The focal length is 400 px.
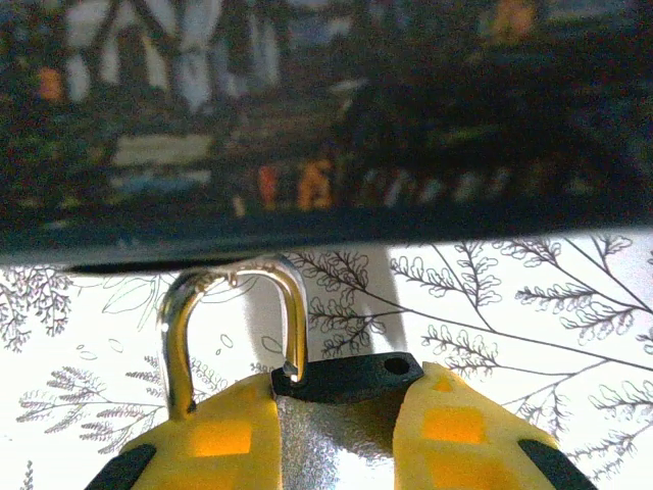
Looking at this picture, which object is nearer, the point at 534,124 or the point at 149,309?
the point at 534,124

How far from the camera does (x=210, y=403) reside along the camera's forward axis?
0.08 m

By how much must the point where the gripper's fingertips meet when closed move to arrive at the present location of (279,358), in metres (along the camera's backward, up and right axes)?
(-0.014, 0.005, -0.015)

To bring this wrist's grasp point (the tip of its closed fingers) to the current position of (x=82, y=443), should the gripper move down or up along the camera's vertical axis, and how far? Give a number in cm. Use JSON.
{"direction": "down", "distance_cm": 2.4}

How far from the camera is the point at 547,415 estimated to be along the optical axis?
97mm

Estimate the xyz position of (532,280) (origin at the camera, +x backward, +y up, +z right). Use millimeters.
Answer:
(-96, -9, 49)

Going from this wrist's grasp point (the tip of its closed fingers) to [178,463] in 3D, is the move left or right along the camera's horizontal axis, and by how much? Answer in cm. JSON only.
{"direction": "left", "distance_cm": 2.4}

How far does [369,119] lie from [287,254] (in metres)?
0.04

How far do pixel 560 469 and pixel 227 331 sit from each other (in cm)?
8.2

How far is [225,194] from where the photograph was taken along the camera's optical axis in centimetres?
9.7

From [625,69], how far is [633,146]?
0.056 ft

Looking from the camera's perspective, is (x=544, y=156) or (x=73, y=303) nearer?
(x=544, y=156)

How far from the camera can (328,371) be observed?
0.295 ft

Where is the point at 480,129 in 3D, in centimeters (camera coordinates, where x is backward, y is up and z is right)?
(-9.2, 2.7, 3.5)

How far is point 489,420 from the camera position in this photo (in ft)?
0.23

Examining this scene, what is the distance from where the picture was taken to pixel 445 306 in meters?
0.10

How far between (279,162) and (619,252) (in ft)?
0.27

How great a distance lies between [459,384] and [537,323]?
0.03 metres

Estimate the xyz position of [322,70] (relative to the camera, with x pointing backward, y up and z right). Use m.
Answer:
(-0.095, 0.042, -0.002)

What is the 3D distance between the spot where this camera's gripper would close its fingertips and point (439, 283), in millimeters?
38

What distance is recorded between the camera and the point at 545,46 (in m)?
0.09

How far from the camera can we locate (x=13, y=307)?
12.2cm

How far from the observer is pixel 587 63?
0.294 ft
